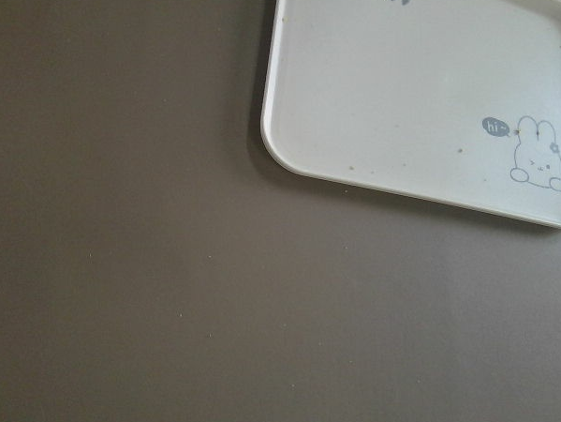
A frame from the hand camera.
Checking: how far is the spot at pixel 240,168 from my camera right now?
The range from the camera to the spot at pixel 240,168 is 29.5 centimetres.
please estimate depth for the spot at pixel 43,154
The distance between the lens and the spot at pixel 43,154 is 26.0 centimetres.
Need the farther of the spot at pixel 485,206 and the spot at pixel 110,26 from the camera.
Between the spot at pixel 110,26 and the spot at pixel 485,206, the one that lies farther from the camera is the spot at pixel 485,206.
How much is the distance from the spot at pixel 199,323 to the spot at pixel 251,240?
The straight-line distance between the spot at pixel 199,323 and the spot at pixel 251,240 is 6.2 centimetres.
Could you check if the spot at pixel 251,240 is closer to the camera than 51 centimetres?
yep
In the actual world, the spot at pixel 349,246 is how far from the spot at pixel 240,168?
Between the spot at pixel 349,246 and the spot at pixel 240,168, the distance is 9.4 centimetres.
